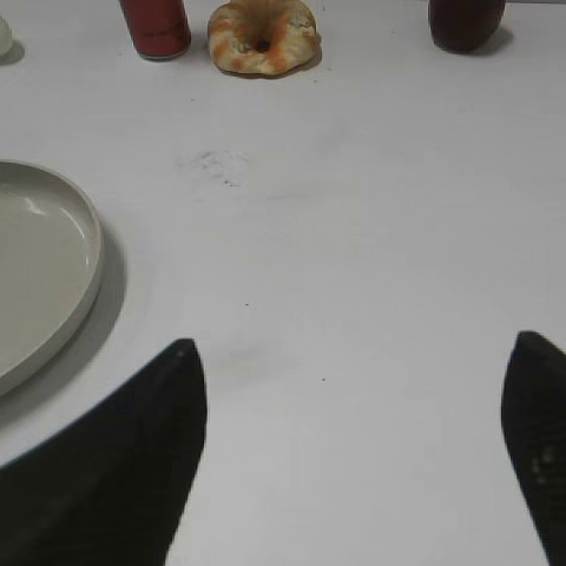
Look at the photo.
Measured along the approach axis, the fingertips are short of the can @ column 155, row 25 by 40.9 centimetres.
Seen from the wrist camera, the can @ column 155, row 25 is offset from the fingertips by 15.5 centimetres left.
